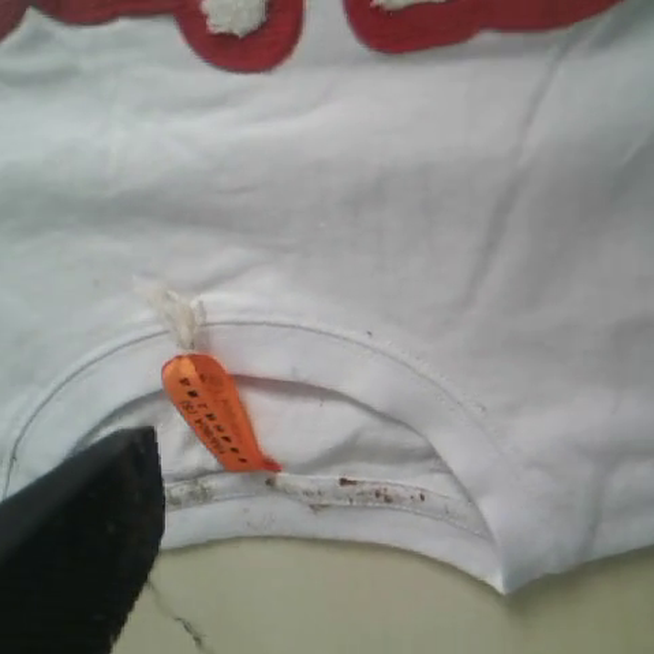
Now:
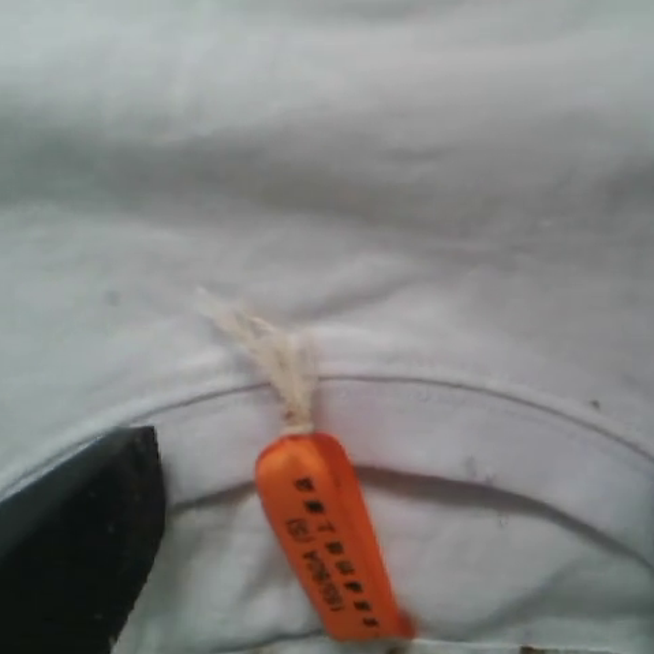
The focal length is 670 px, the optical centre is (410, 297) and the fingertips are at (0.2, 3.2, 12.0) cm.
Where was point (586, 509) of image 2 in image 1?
[365, 395]
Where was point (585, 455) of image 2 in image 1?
[364, 363]
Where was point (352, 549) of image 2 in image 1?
[222, 418]
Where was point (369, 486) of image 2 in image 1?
[242, 386]
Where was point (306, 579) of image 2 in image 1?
[201, 435]
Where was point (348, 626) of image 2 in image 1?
[231, 462]
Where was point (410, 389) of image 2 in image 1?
[258, 328]
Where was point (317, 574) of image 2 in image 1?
[205, 432]
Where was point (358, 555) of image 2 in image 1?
[225, 421]
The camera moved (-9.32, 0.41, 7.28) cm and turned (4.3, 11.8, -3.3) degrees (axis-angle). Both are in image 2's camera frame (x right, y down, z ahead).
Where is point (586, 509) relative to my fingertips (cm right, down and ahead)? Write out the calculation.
In image 1: (365, 395)
Lens distortion: small
Corrected for the turn = (365, 395) rotated by (-4.3, -11.8, 3.3) degrees = (213, 445)
Disparity in x = 213 - 586 = -373 px
Pixels from centre = 213 - 410 = -197 px
Depth = (focal length × move right - pixels from centre × move ahead) / disparity = (670 × (-9.32) - (-197) × 7.28) / (-373) = (-6244.4 - (-1434.16)) / (-373) = -4810.24 / (-373) = 12.9 cm
Right of the camera = (x - centre x) × depth / focal length = (586 - 410) × 12.9 / 670 = 3.4 cm
Down from the camera = (y - centre y) × depth / focal length = (509 - 297) × 12.9 / 670 = 4.1 cm
Offset = (right, down, depth) - fingertips = (3.4, 4.1, 12.9) - (0.2, 3.2, 12.0) = (3.2, 0.9, 0.9) cm
Between the fingers? maybe
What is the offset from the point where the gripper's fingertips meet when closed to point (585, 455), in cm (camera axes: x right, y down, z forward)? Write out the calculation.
In image 1: (364, 363)
Lens distortion: small
Corrected for the turn = (364, 363) rotated by (-4.3, -11.8, 3.3) degrees = (215, 411)
Disparity in x = 215 - 585 = -370 px
Pixels from centre = 215 - 410 = -195 px
Depth = (focal length × move right - pixels from centre × move ahead) / disparity = (670 × (-9.32) - (-195) × 7.28) / (-370) = (-6244.4 - (-1419.6)) / (-370) = -4824.8 / (-370) = 13.0 cm
Right of the camera = (x - centre x) × depth / focal length = (585 - 410) × 13.0 / 670 = 3.4 cm
Down from the camera = (y - centre y) × depth / focal length = (455 - 297) × 13.0 / 670 = 3.1 cm
Offset = (right, down, depth) - fingertips = (3.4, 3.1, 13.0) - (0.2, 3.2, 12.0) = (3.2, -0.1, 1.0) cm
Between the fingers? maybe
